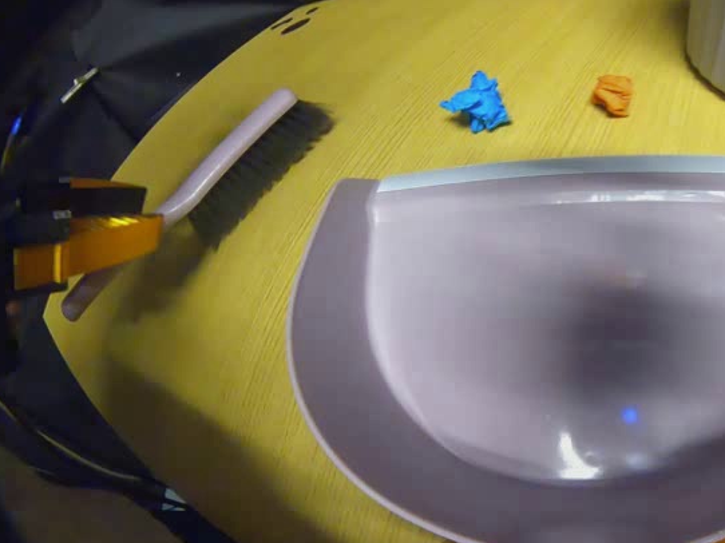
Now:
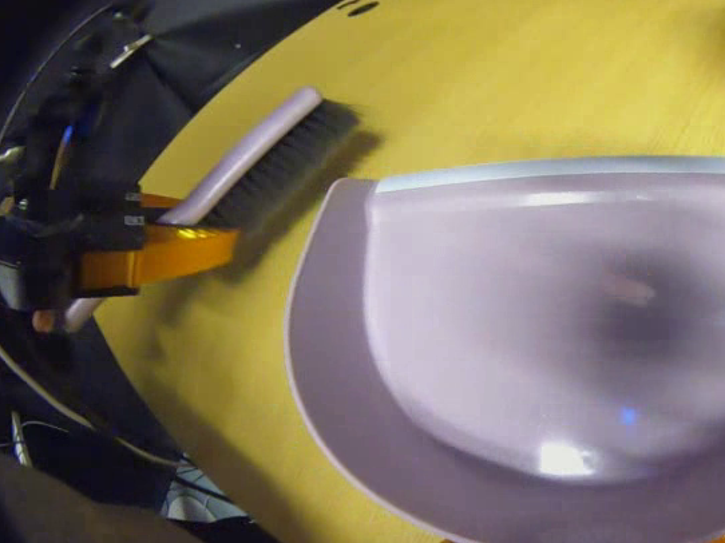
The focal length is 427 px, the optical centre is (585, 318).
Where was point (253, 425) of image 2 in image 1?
[252, 329]
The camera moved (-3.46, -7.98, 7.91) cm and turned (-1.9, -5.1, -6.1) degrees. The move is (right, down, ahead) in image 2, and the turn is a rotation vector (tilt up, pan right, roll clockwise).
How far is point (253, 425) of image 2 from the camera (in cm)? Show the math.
In image 1: (252, 329)
Lens distortion: too large to triangulate
Estimated depth ~ 15.5 cm
